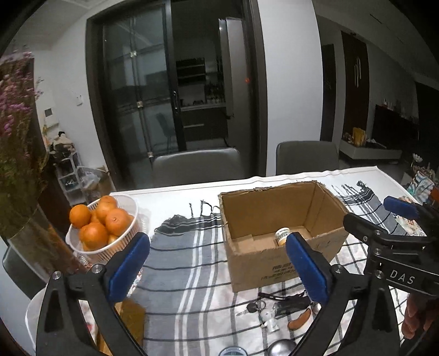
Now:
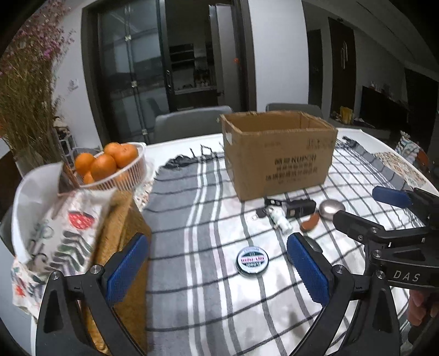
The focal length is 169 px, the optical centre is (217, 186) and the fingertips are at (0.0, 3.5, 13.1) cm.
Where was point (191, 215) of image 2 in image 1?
[182, 302]
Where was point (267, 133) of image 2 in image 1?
[266, 249]
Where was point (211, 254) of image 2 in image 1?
[198, 345]
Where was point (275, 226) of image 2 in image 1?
[262, 326]
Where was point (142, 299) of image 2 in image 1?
out of view
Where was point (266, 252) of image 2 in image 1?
[246, 352]
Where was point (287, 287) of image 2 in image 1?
out of view
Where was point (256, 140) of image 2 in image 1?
[253, 259]
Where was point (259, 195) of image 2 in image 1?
[253, 287]
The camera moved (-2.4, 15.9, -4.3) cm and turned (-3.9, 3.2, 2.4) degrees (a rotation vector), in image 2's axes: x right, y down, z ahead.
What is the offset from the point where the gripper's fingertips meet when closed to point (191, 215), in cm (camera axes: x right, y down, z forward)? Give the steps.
In image 1: (182, 302)
Lens distortion: too large to triangulate
Depth by eye ≈ 33.1 cm
Right of the camera ≈ -5.2 cm
Down from the camera ≈ 5.9 cm
From the fingertips = (right, down, depth) − fingertips = (-5.2, 5.9, 33.1) − (0.0, 3.5, 13.1) = (-5.2, 2.4, 20.0) cm
If I closed now, would that point be between the fingertips? no
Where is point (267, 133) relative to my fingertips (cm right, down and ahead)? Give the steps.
In image 1: (266, 249)
Lens distortion: too large to triangulate
Depth by eye ≈ 26.2 cm
Right of the camera ≈ 8.3 cm
Down from the camera ≈ -8.8 cm
From the fingertips = (right, down, depth) − fingertips = (8.3, -8.8, 26.2) − (0.0, 3.5, 13.1) = (8.3, -12.3, 13.1) cm
If I closed now, would that point be between the fingertips? no
